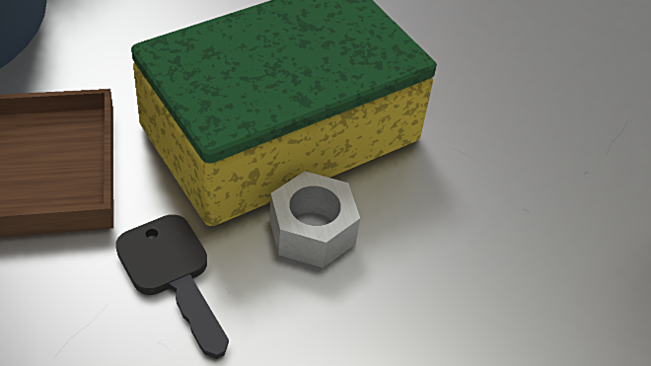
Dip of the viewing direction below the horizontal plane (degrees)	49
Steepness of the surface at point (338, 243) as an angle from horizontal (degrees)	90
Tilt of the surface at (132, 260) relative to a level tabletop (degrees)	0
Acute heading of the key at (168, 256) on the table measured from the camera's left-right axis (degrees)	58
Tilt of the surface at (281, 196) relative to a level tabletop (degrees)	0
